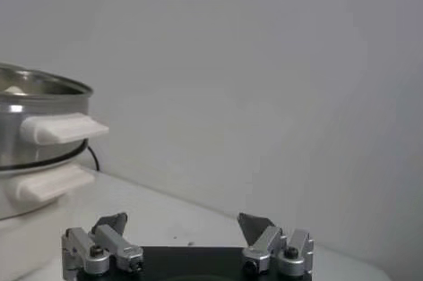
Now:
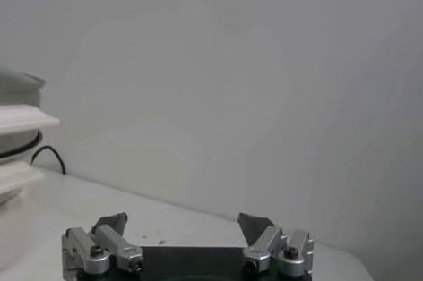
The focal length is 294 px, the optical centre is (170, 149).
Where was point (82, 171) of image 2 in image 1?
[114, 168]
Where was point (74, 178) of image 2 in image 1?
[108, 176]
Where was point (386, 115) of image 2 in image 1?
out of view
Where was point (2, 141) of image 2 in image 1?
[59, 147]
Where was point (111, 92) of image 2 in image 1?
[147, 96]
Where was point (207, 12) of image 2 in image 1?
[245, 22]
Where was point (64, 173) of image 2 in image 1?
[98, 170]
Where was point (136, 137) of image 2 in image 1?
[169, 140]
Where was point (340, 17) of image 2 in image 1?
[380, 31]
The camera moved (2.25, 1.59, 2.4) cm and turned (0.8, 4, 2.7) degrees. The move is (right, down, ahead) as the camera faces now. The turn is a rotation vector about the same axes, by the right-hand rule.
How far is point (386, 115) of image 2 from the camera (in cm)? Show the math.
Same point in image 1: out of view, so can't triangulate
Estimated depth ≈ 48.4 cm
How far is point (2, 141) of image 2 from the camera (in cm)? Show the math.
Same point in image 1: (59, 147)
Lens distortion: small
Corrected for the turn = (59, 147) rotated by (-0.8, -4, -2.7) degrees = (35, 157)
Shift in x = 35 - 2 = 33 px
Pixels from centre = 35 - 170 = -135 px
Depth = (focal length × move right - pixels from centre × move ahead) / shift = (294 × 2.25 - (-135) × 2.4) / 33 = (661.5 - (-324)) / 33 = 985.5 / 33 = 29.9 cm
